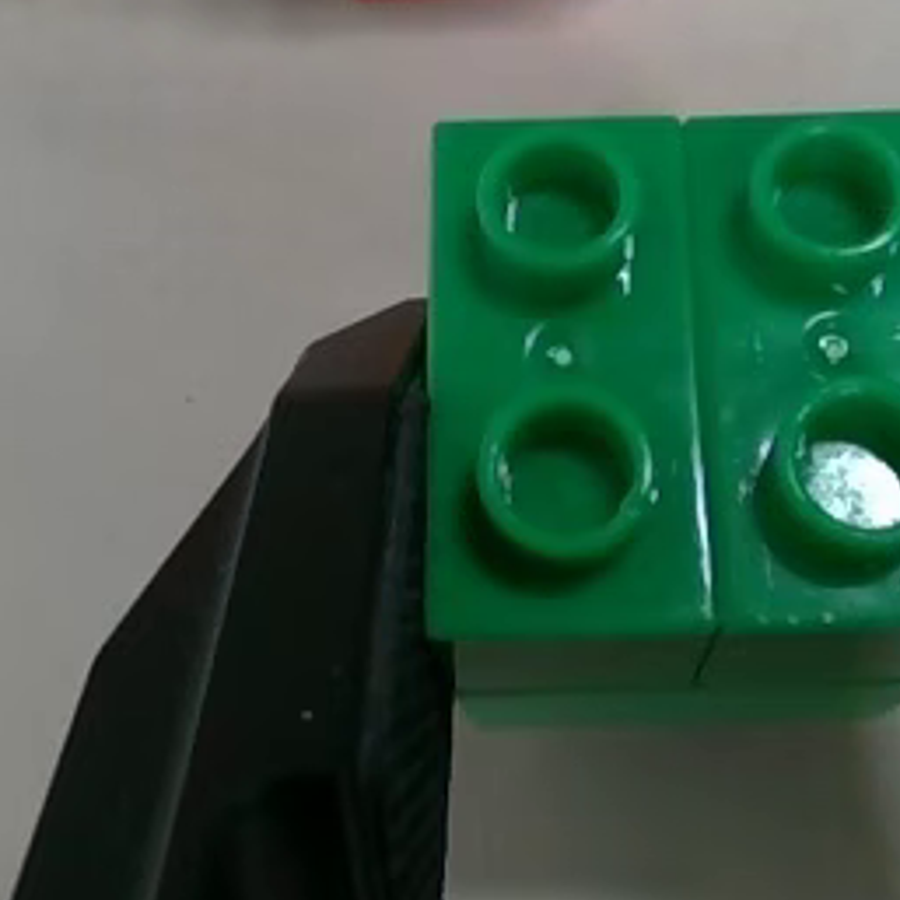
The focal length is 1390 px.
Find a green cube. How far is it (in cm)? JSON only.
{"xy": [569, 569], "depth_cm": 7.4}
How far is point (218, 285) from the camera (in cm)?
13.1
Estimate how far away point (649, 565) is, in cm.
7.4
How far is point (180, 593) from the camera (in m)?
0.069
